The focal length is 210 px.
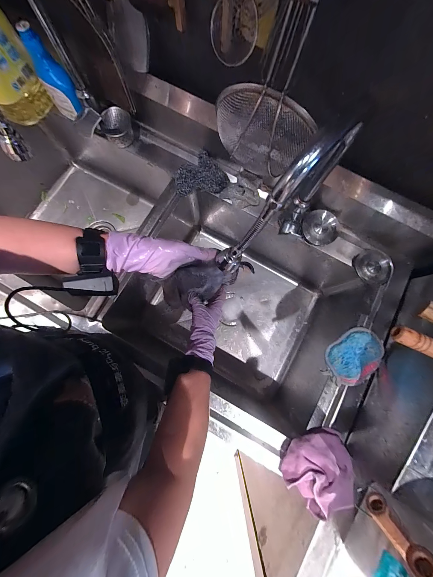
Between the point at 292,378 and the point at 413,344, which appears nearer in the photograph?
the point at 413,344

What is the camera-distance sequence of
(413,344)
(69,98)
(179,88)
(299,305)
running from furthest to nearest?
1. (299,305)
2. (69,98)
3. (179,88)
4. (413,344)

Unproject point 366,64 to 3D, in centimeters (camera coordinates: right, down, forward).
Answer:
(20.6, -30.8, 29.2)

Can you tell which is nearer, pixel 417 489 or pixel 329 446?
pixel 417 489

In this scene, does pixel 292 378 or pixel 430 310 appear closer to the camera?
pixel 430 310

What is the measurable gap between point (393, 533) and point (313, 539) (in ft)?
0.841

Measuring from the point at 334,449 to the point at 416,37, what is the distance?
0.633 m

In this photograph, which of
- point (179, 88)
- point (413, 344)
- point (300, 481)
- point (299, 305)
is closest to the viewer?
point (413, 344)

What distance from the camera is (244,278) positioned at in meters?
0.764

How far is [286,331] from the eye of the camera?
2.357ft

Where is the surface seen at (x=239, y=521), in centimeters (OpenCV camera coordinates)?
(11.9, 121.1, 110.3)

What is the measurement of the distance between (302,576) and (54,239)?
71.0 cm

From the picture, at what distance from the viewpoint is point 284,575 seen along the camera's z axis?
412 mm

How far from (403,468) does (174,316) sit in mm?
620

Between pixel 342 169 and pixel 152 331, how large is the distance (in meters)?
0.667

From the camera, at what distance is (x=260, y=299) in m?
0.747

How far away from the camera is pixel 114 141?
0.547 meters

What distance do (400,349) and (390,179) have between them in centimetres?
35.1

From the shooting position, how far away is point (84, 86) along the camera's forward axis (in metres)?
0.475

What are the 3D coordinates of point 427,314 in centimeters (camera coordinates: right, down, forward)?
(30.7, 3.7, 30.9)

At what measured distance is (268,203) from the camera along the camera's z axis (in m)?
0.257

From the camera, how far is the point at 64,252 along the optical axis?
0.299 metres

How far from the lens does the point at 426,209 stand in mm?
415
